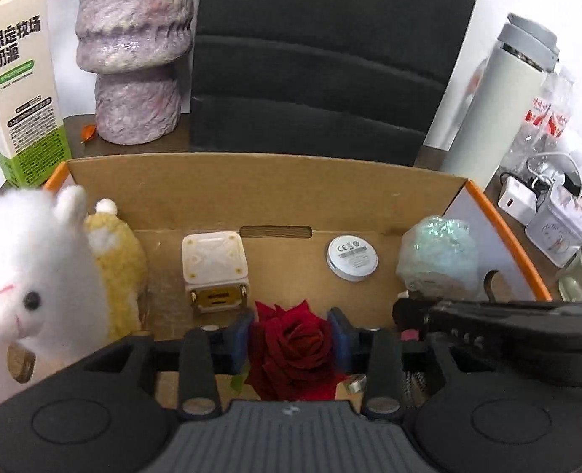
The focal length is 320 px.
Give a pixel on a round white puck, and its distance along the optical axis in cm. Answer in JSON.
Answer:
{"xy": [352, 253], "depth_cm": 23.7}

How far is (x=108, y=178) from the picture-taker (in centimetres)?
19.5

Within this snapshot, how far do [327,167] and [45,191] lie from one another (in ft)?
0.58

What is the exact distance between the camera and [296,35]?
0.24m

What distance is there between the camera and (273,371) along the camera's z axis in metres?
0.12

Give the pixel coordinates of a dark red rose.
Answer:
(292,349)

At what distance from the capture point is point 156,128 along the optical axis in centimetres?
31.4

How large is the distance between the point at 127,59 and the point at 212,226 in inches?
7.13

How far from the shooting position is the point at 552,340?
0.197 ft

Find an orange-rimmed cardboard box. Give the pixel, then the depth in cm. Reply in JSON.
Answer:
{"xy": [262, 191], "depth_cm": 22.9}

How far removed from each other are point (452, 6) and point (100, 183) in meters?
0.33

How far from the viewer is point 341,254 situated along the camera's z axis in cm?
23.5

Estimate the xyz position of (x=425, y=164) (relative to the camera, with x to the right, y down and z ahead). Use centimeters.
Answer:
(17.8, -9.6, 38.6)

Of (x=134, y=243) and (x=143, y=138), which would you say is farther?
(x=143, y=138)

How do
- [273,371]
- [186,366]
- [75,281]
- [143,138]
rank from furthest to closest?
1. [143,138]
2. [273,371]
3. [75,281]
4. [186,366]

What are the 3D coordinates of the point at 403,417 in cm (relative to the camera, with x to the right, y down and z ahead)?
(2.4, 3.9, 5.6)

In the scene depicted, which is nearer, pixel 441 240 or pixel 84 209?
pixel 84 209

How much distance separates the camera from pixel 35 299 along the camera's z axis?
0.08m

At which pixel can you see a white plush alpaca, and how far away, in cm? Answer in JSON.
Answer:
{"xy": [35, 283], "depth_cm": 8.0}

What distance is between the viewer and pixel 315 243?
249 mm

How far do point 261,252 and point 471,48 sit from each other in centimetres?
39.0
